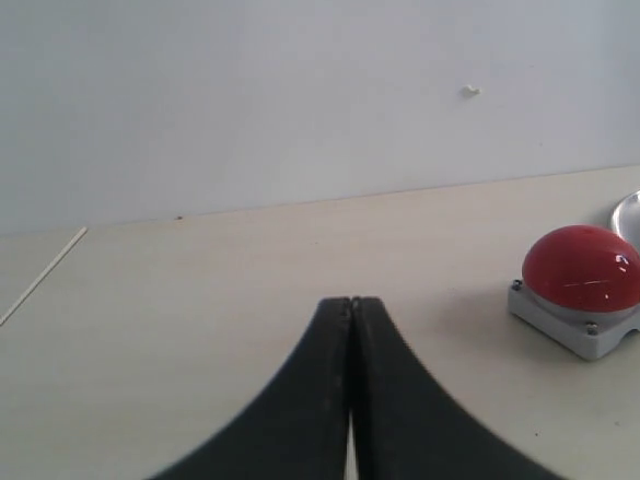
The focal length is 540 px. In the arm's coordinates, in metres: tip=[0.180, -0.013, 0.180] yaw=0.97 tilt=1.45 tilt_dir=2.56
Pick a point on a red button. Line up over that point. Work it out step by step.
Red button: at (584, 272)
Going straight down, the gripper lands: below the image
Gap right in the image ≈ 0.154 m
Gap up in the image ≈ 0.237 m
Image right, in the arm's axes = (cos(yaw), sin(yaw)) = (cos(0.97), sin(0.97)) = (0.565, 0.825)
Image up, in the arm's axes = (-sin(yaw), cos(yaw)) = (-0.825, 0.565)
Move = gap right * image right + gap up * image up = 0.154 * (0.565, 0.825) + 0.237 * (-0.825, 0.565) = (-0.109, 0.261) m
Target = tip + move = (0.180, -0.013) + (-0.109, 0.261) = (0.071, 0.248) m
Distance to move = sqrt((-0.109)^2 + 0.261^2) = 0.283 m
Lined up before moving (within 0.02 m)? 0.283 >= 0.02, so no
